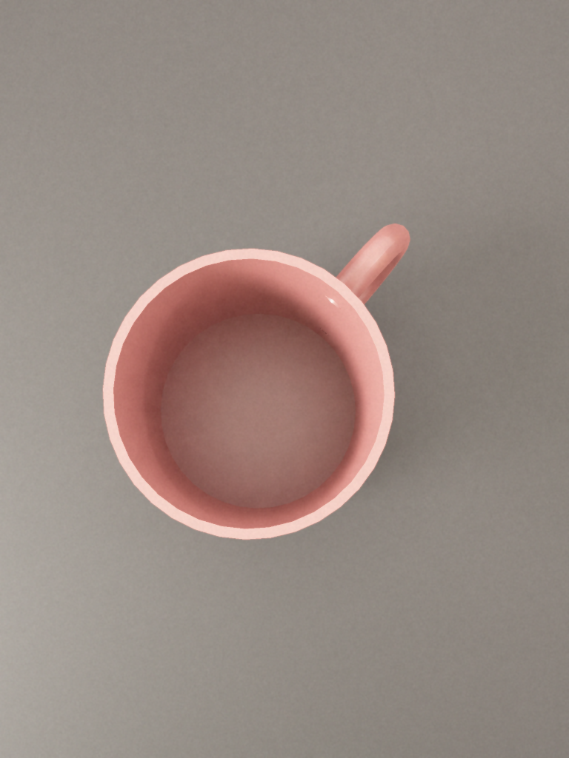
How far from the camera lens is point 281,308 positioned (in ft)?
1.215

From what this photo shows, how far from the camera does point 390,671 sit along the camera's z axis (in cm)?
38.5

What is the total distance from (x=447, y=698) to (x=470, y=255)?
7.13 inches

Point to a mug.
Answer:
[253,388]

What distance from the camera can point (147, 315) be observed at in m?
0.292

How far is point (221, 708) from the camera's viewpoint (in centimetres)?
38.4

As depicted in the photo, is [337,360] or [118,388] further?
[337,360]

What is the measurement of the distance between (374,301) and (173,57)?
0.441 feet

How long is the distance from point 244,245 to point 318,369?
0.200 feet

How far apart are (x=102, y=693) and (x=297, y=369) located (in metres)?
0.152

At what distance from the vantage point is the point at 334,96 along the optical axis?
404 mm

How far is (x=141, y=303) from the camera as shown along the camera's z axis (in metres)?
0.282

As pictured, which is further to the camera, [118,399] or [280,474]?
[280,474]

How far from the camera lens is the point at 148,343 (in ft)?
1.045

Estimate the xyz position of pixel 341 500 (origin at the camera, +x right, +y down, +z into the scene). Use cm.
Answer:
(1.7, 3.5, 27.7)

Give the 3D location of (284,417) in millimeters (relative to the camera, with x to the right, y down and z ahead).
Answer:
(0, 16, 389)

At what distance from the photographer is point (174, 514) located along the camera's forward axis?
27.7cm
